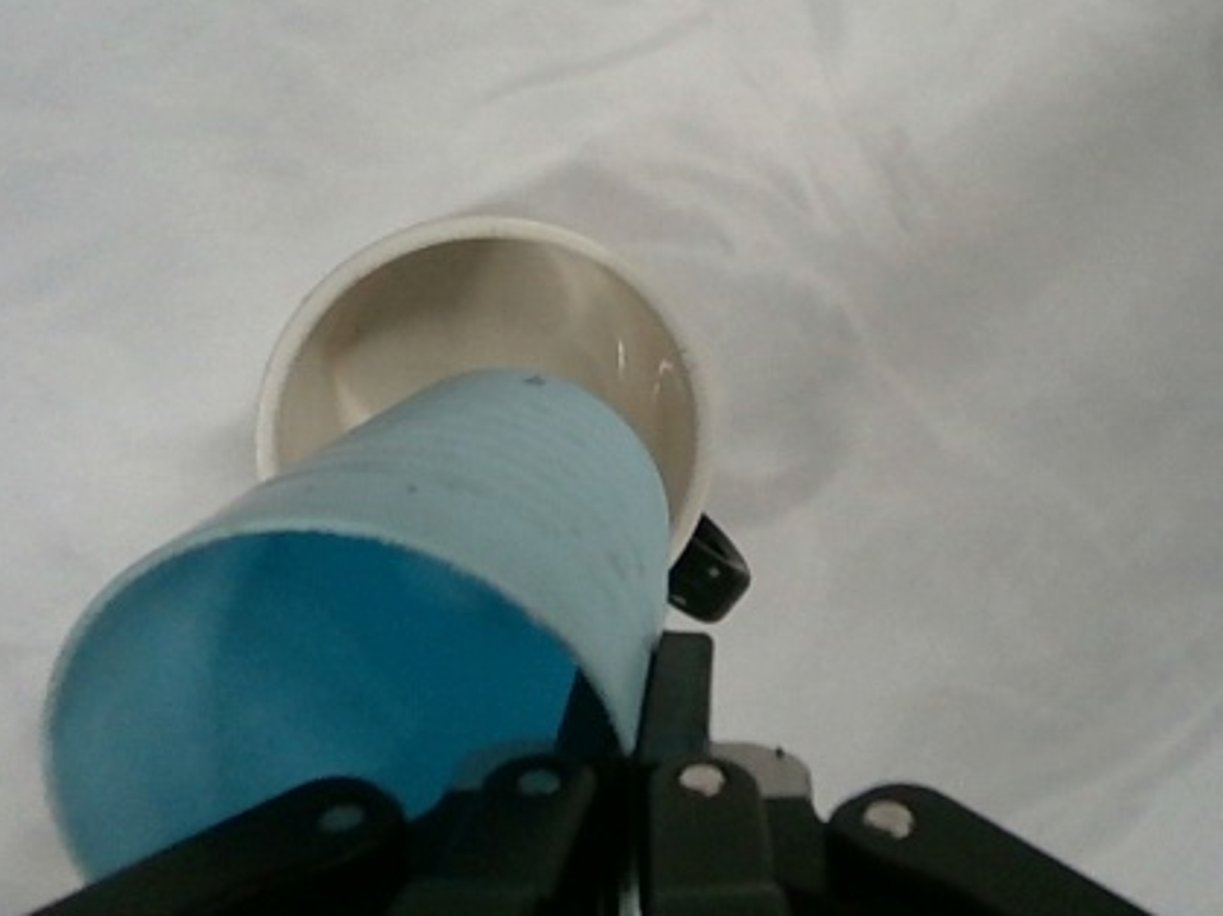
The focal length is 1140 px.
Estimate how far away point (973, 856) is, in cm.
10.5
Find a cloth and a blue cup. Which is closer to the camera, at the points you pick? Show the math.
Cloth: pixel (1005, 4), depth ~ 33.3 cm
Blue cup: pixel (389, 616), depth ~ 20.1 cm
Compare the depths: 20.1 < 33.3
Closer to the camera: blue cup
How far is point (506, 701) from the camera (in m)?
0.200
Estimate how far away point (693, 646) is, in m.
0.156
